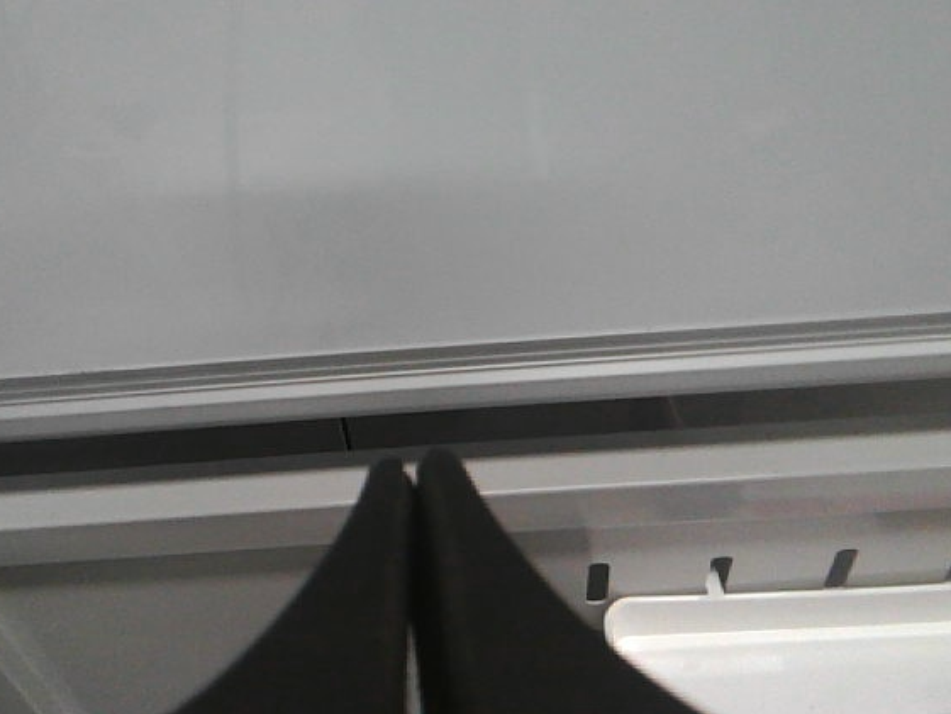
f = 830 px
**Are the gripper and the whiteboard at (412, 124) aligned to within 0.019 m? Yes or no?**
no

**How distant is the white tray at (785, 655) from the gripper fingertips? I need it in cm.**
22.7 cm

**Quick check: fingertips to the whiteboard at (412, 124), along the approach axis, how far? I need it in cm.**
8.9 cm

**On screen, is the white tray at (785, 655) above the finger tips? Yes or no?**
no

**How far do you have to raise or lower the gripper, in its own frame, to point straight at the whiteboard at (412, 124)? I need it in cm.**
up: 4.1 cm

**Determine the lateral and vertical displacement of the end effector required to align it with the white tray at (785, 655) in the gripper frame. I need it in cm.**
right: 12.6 cm; down: 14.4 cm

